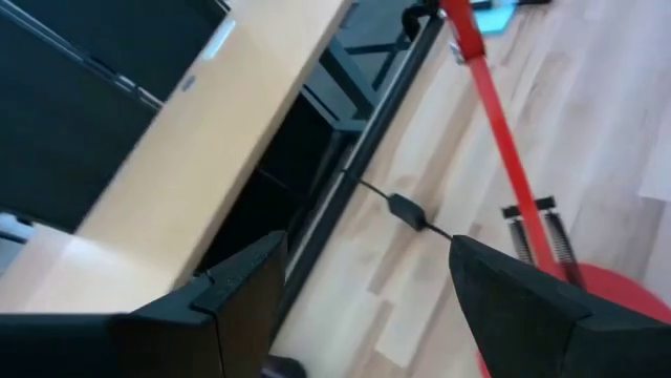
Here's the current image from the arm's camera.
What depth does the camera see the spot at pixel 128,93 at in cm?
Close to 122.6 cm.
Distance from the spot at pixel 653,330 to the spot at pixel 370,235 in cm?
About 40.6 cm, straight-line.
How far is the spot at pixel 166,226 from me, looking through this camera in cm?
78.0 cm, roughly.
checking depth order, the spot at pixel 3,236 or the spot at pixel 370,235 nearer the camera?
The spot at pixel 370,235 is nearer.
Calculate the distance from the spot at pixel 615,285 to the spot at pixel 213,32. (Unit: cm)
My estimate is 151.5 cm.
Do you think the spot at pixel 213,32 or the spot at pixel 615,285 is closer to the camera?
It looks like the spot at pixel 615,285 is nearer.
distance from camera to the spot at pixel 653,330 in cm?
Roughly 4.6 cm.
